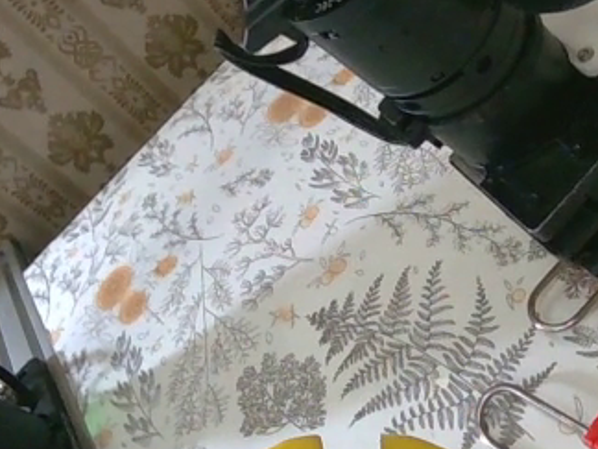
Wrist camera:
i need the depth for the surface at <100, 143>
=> I'd estimate 77.1 centimetres.
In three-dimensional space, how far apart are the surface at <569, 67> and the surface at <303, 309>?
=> I get 24.8 centimetres.
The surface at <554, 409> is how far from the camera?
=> The surface at <554, 409> sits about 31.0 centimetres away.
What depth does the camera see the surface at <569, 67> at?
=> It's roughly 24.3 centimetres from the lens.
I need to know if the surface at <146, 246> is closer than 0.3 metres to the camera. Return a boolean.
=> False
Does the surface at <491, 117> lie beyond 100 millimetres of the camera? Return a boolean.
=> True
